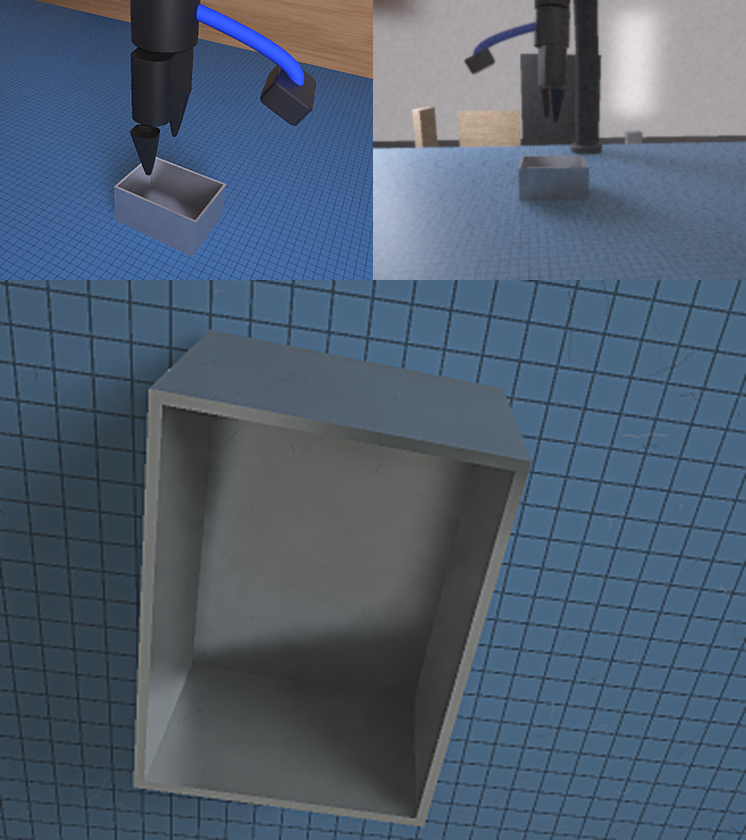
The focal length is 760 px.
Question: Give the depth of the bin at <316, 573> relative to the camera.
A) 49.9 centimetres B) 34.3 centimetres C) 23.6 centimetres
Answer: C

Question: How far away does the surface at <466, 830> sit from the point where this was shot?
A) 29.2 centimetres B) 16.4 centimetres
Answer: A

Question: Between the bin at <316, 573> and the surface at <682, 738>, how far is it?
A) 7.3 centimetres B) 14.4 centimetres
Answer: B

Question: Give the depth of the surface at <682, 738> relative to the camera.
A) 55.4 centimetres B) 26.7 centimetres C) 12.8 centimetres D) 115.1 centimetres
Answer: B

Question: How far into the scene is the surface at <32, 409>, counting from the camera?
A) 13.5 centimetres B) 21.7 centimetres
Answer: B

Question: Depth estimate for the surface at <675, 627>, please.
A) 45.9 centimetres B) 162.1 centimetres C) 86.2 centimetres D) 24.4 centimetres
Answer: D

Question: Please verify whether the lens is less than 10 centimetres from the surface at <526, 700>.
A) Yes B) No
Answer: B

